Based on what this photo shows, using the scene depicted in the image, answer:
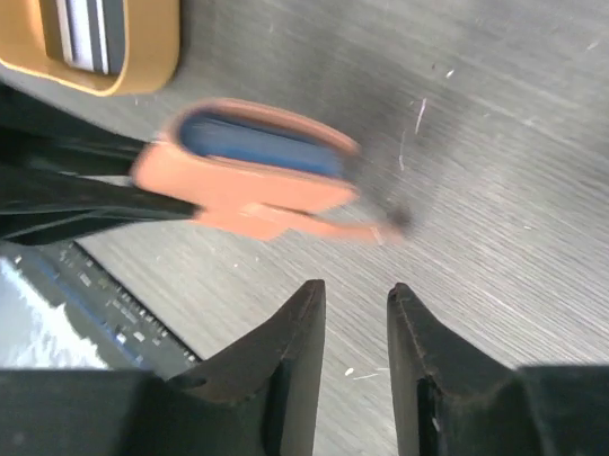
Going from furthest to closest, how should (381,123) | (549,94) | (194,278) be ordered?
(194,278) → (381,123) → (549,94)

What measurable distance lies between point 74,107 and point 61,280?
19.9cm

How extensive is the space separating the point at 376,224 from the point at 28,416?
24.6cm

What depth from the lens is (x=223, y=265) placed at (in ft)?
1.21

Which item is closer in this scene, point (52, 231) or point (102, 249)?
point (52, 231)

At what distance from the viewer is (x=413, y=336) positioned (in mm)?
97

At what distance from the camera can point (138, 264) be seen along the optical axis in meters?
0.44

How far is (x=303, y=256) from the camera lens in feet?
1.03

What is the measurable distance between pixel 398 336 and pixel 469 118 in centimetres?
14.8

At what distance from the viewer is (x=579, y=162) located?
19.8 centimetres

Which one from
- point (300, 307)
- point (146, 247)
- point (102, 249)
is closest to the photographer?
point (300, 307)

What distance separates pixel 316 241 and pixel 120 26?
0.653 feet

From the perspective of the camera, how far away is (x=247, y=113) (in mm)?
182

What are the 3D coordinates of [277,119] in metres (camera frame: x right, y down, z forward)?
(-0.009, -0.041, 0.186)

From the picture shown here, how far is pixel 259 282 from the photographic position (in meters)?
0.35

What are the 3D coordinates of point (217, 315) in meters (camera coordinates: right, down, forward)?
(-0.066, 0.069, 0.390)

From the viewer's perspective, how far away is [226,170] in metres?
0.19

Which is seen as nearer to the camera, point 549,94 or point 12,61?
point 549,94

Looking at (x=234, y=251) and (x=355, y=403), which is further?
(x=234, y=251)

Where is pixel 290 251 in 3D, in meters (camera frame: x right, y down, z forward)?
(-0.008, 0.015, 0.321)

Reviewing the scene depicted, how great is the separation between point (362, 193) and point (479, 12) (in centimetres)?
11.0

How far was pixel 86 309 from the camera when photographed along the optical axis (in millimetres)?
520

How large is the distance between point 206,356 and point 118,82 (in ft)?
0.73
